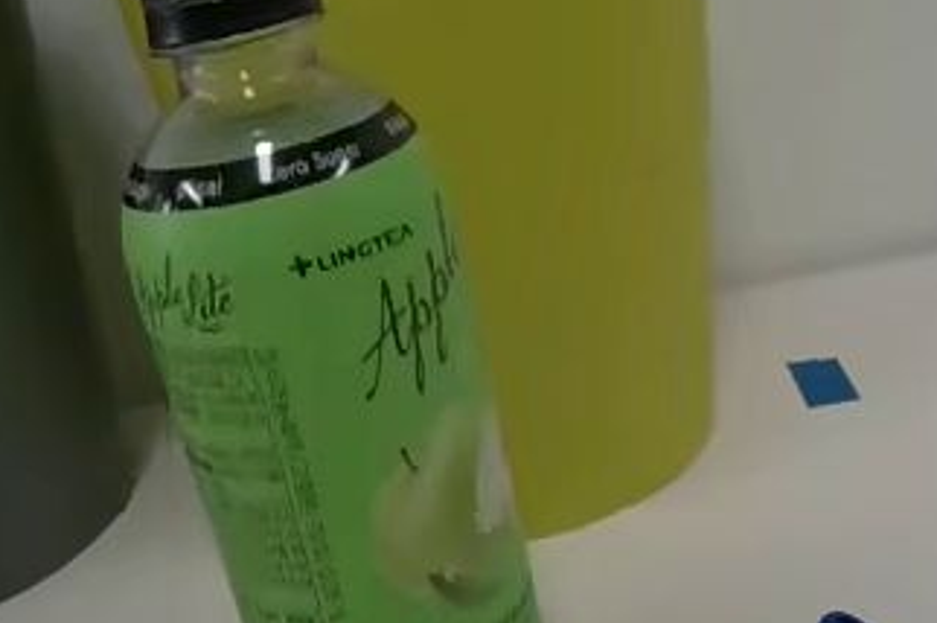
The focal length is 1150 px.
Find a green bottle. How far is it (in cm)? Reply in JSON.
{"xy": [298, 283], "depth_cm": 19.1}
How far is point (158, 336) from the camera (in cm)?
20.7
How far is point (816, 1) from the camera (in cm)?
47.1
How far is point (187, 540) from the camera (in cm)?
42.0
